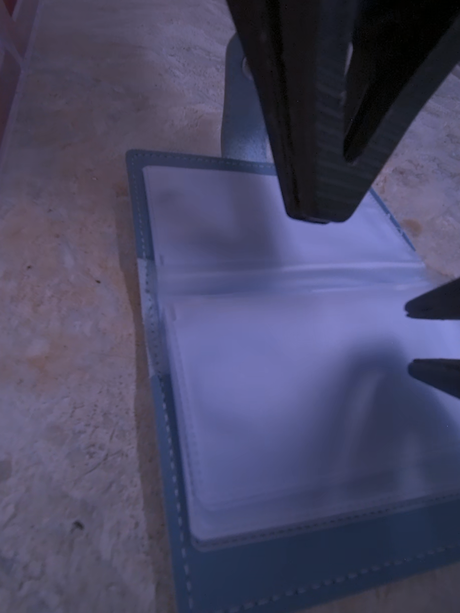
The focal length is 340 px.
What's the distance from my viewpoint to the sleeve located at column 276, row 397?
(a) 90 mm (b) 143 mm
a

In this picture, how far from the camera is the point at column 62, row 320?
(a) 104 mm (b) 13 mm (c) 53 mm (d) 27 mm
a

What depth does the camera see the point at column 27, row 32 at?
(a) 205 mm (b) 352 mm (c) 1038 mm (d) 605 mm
a

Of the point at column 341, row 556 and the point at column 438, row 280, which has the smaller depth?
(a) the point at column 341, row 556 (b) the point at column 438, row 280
a

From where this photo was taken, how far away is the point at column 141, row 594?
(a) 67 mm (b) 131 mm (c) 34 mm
a

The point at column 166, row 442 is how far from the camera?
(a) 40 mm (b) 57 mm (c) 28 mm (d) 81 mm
d

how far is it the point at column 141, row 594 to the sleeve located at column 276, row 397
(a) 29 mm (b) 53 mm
b

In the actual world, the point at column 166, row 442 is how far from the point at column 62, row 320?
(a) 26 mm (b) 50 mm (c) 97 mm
b

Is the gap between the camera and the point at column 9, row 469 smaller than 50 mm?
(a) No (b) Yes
a

